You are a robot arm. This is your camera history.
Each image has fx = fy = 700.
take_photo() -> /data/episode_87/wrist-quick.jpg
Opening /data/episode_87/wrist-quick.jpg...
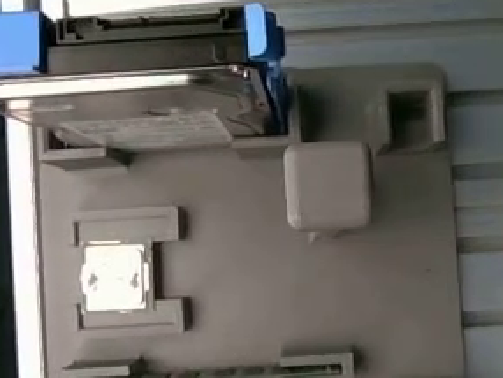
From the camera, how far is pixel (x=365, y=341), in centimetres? 36.1 centimeters
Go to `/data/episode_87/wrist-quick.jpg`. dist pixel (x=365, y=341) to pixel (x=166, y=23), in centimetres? 20.7 centimeters
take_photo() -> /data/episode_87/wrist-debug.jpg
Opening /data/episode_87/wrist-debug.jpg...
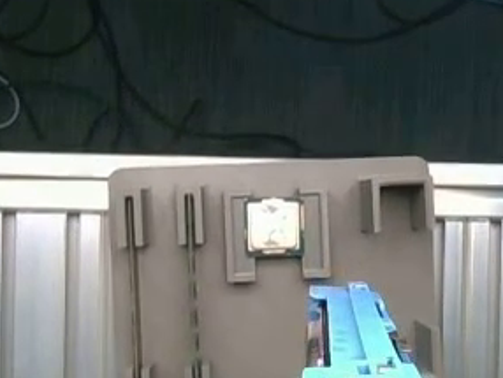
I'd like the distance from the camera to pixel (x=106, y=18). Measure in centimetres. 125.1 centimeters
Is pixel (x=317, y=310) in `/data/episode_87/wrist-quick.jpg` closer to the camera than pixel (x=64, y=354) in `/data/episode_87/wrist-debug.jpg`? yes
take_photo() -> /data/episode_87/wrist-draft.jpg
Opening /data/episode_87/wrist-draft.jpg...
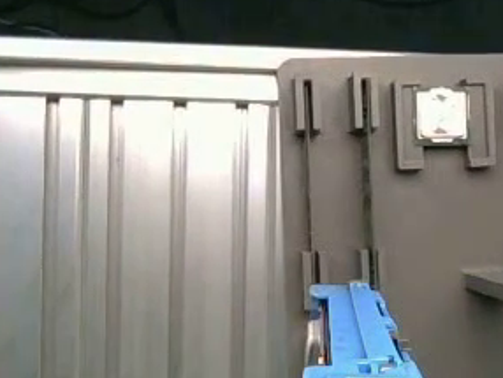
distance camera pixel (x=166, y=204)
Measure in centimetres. 45.2 centimeters
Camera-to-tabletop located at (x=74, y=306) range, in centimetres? 45.0 centimeters
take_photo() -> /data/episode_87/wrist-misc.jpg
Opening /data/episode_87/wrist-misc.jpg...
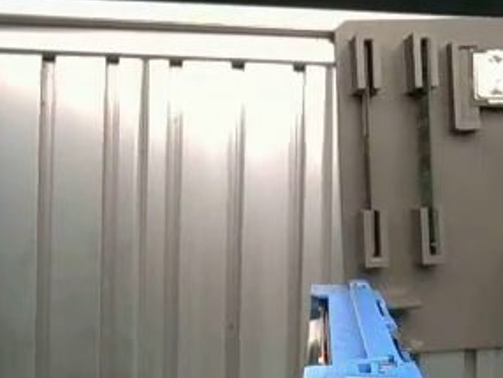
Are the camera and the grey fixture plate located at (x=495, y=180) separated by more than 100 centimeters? no
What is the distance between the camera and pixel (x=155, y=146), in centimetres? 45.2 centimeters
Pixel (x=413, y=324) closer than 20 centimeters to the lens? no
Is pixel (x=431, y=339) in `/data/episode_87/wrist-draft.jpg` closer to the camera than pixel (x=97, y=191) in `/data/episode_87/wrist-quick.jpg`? no
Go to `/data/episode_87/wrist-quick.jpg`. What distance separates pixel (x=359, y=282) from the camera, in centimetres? 36.3 centimeters
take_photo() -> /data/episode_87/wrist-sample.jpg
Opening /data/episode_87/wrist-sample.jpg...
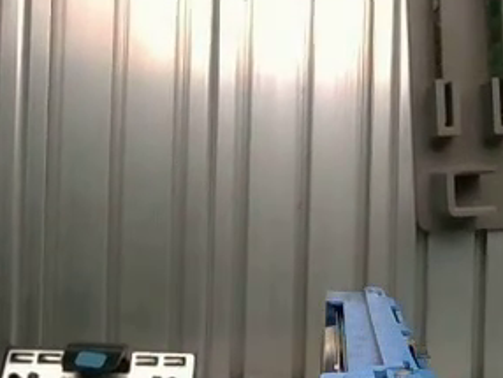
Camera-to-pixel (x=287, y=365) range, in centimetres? 44.8 centimeters
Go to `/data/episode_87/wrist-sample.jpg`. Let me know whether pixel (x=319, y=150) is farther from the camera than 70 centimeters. no
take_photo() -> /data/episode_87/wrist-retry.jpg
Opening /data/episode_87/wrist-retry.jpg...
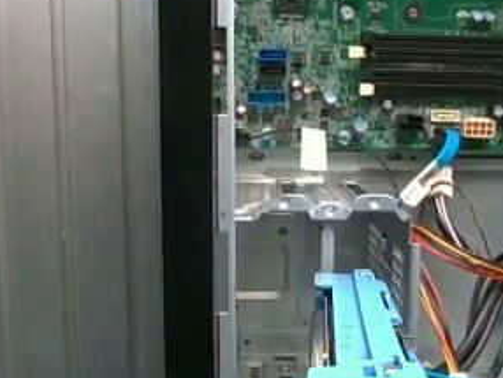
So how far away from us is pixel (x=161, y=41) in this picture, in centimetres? 25.7 centimeters
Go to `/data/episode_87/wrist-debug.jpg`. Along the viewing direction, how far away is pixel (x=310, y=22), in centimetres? 124.7 centimeters
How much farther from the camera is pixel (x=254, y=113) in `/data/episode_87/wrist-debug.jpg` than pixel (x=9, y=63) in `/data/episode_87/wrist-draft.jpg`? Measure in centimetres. 79.2 centimeters
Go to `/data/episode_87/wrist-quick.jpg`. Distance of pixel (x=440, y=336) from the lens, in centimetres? 35.8 centimeters
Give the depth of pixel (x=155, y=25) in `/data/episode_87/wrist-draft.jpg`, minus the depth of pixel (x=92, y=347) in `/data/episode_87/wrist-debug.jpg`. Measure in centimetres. 80.1 centimeters
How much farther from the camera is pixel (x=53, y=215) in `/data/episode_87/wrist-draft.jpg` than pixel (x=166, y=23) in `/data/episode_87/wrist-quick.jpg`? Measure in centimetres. 22.3 centimeters
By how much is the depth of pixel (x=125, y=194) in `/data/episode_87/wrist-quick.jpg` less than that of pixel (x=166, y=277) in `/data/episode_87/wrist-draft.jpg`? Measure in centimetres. 7.5 centimeters
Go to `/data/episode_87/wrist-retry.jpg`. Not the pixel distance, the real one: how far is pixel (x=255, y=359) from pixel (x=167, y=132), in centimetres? 22.1 centimeters
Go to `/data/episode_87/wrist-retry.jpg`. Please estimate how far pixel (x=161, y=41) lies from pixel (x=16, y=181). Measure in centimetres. 22.2 centimeters
